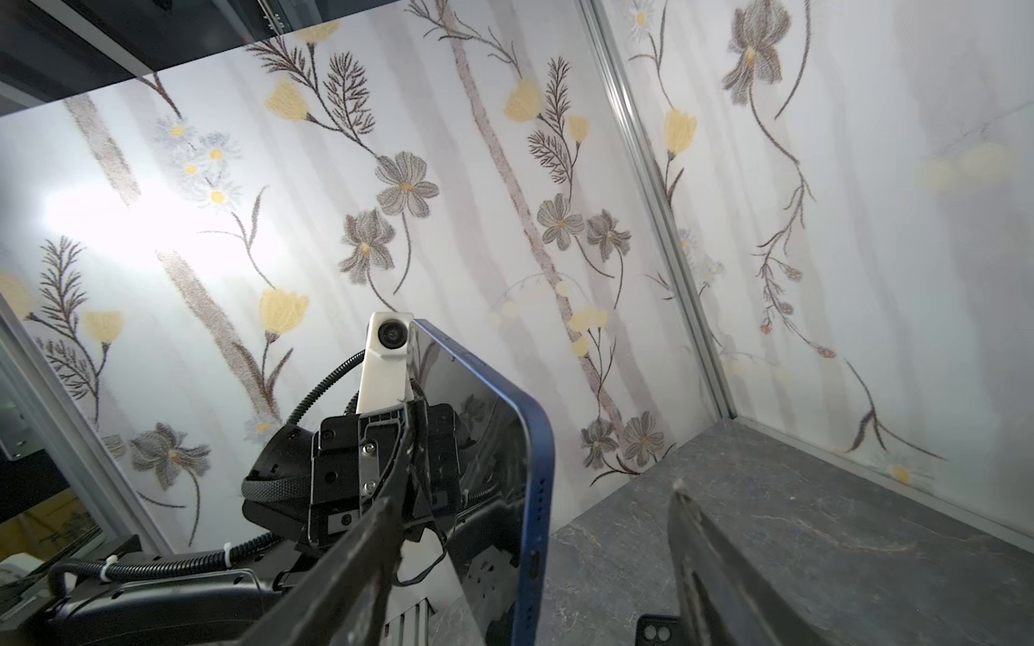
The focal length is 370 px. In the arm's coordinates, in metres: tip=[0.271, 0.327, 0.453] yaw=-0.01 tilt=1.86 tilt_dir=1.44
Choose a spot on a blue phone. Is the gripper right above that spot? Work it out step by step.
Blue phone: at (490, 505)
Where the gripper would land: (526, 518)
Offset right in the picture ≈ -0.012 m
Offset up in the picture ≈ 0.014 m
Picture right, in the arm's axes = (cos(yaw), sin(yaw)) = (cos(-0.01), sin(-0.01)) = (1.000, -0.010)
Picture up, in the arm's axes = (-sin(yaw), cos(yaw)) = (0.010, 1.000)
Move = offset right × picture right + offset up × picture up = -0.012 × (1.000, -0.010) + 0.014 × (0.010, 1.000) = (-0.012, 0.014) m
Goal = tip + move = (0.271, 0.327) + (-0.012, 0.014) = (0.259, 0.341) m
Length of the move = √((-0.012)² + 0.014²) = 0.018 m
Lined up (within 0.02 m)? 0.018 < 0.02, so yes
